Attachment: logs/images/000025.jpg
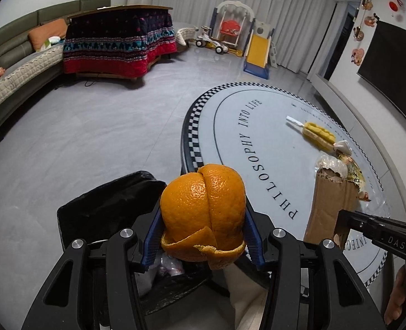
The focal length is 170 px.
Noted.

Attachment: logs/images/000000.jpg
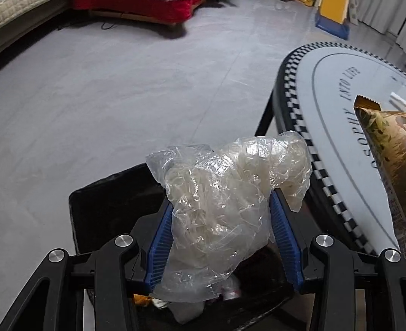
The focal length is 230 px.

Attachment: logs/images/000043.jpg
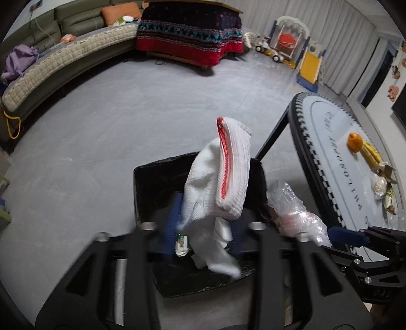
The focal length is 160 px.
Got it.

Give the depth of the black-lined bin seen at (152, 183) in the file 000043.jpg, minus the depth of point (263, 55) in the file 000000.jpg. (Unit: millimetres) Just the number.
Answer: -792
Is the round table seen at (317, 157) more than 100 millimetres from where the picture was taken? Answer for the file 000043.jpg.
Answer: yep
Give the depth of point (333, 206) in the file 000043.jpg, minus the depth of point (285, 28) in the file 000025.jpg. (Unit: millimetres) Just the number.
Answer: -2173
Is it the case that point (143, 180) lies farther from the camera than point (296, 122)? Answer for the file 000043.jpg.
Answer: yep
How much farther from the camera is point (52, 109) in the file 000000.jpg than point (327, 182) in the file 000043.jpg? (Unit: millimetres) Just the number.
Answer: 597
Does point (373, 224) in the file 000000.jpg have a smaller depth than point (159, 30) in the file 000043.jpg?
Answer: yep
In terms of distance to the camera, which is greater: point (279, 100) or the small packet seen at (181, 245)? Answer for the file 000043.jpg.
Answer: point (279, 100)
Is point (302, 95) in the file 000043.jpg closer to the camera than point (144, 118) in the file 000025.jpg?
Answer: yep
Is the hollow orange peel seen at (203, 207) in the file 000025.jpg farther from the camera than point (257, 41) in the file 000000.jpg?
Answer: nope
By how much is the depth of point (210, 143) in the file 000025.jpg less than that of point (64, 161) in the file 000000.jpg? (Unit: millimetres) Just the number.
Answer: 368
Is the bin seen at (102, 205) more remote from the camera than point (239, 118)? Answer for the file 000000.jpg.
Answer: nope
